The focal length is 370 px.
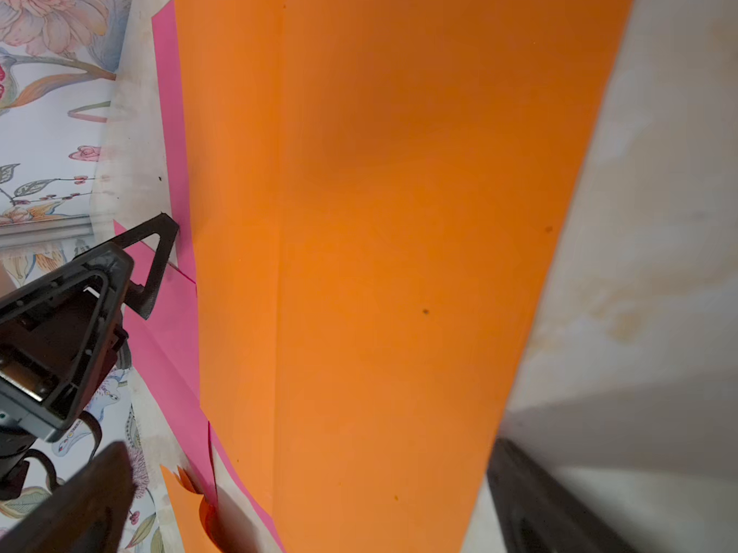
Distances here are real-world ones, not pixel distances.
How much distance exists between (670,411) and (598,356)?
1.3cm

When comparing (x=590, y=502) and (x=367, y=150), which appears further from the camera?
(x=367, y=150)

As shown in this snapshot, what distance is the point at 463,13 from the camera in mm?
86

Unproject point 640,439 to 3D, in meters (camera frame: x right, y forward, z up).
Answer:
(0.052, 0.082, -0.029)

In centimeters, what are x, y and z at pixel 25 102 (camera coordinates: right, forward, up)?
(-32.7, 29.3, 15.5)

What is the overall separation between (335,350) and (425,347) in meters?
0.044

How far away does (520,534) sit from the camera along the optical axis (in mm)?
93

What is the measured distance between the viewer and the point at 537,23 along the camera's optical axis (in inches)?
3.04

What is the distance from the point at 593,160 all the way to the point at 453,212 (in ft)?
0.100

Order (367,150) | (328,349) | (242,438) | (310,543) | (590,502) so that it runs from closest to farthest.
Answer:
(590,502) < (367,150) < (328,349) < (310,543) < (242,438)

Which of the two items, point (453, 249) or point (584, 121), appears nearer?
point (584, 121)

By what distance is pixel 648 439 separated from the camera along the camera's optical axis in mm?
81

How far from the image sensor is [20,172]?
1.311 ft

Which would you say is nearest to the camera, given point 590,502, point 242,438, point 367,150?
point 590,502

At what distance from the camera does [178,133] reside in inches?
8.60

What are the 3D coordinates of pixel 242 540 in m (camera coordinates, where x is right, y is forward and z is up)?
(-0.099, 0.277, -0.190)

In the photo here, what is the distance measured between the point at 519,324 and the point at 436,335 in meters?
0.024

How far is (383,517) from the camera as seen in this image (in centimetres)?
14.4

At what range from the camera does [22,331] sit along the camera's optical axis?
150 millimetres

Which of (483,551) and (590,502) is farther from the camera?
(483,551)

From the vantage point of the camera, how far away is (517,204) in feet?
0.287

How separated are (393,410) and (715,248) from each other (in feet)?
0.293

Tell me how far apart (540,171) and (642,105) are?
0.018m
